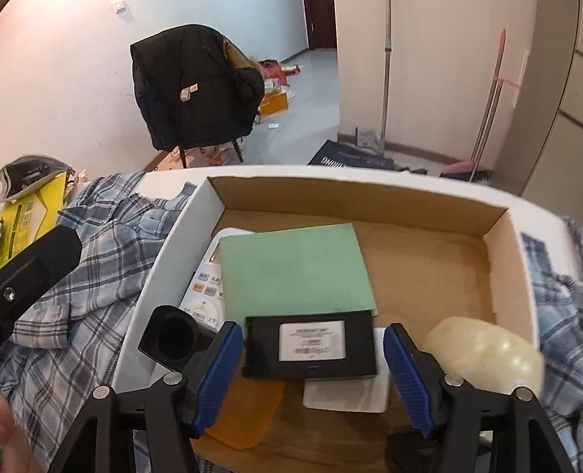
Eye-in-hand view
Operator: Checking: how far is point (472, 444) from my camera right now? (in centimetres)
Robot: 3.7 cm
Operator: What's the depth to point (258, 459)? (in centimetres)
Robot: 10.5 cm
Operator: camera distance: the green card at (295, 268) less than the white label at (310, 347)? Yes or no?
Robot: no
Operator: which one is more distant the open brown cardboard box at (501, 238) or point (122, 222)
Robot: point (122, 222)
Operator: What's the depth to point (130, 134)? (in centimetres)
Robot: 147.4 cm
